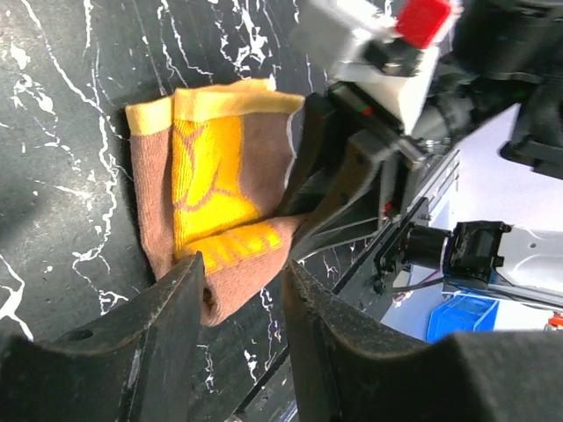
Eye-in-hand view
Depth comparison of point 161,272 and point 113,28: the farther is point 161,272.
Depth comparison of point 1,117 and the cloth at 218,176: the farther is the cloth at 218,176.
Depth comparison of point 104,57 and point 270,73: the farther is point 270,73.
Looking through the camera, point 470,105 is about 251 millimeters away.
